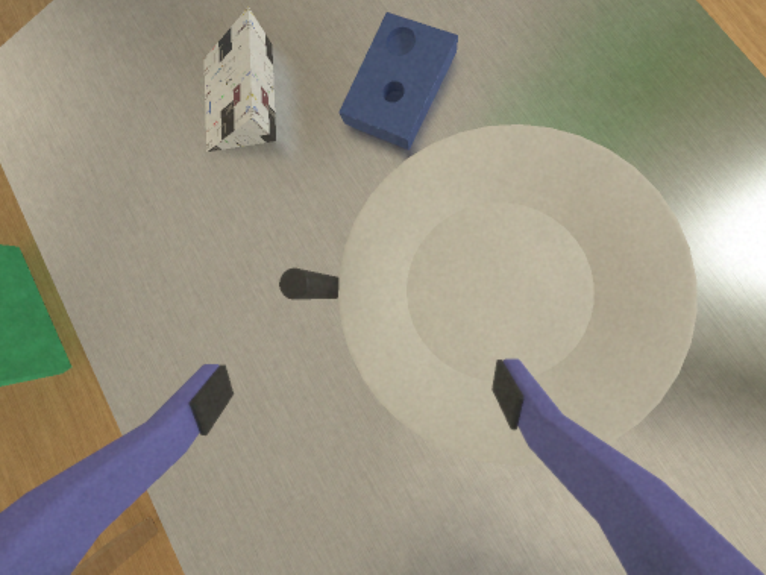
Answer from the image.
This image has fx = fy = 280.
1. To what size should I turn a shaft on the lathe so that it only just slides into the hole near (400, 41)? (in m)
0.023
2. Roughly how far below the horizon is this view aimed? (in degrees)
80
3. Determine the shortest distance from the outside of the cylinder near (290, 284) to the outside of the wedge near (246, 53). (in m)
0.129
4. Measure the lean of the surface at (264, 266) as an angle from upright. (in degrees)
90
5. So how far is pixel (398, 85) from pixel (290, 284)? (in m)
0.177
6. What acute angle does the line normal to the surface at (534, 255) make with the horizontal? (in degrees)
90
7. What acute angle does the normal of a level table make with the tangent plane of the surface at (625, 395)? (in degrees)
69
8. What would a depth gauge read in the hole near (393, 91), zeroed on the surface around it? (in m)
0.010
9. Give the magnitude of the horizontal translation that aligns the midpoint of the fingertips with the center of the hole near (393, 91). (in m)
0.187
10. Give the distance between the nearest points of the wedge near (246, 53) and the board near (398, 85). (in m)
0.062
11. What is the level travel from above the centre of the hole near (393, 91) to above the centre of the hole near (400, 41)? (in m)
0.040
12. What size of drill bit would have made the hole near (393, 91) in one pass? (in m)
0.017
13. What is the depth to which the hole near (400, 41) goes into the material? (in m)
0.005
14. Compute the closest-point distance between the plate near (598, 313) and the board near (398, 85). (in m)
0.017
